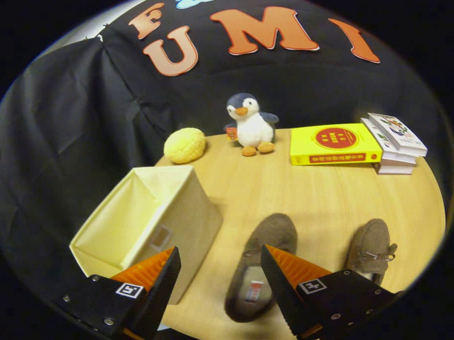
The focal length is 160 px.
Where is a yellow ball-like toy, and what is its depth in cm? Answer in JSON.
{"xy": [185, 145], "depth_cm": 55.5}
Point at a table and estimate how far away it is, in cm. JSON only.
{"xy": [324, 206], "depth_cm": 30.3}
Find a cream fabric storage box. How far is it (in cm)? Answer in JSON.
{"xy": [144, 221], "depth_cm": 40.0}
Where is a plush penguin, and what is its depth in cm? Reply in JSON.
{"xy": [250, 124], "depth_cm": 47.8}
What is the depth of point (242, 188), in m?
0.43
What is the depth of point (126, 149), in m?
0.90
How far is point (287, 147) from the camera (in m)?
0.50
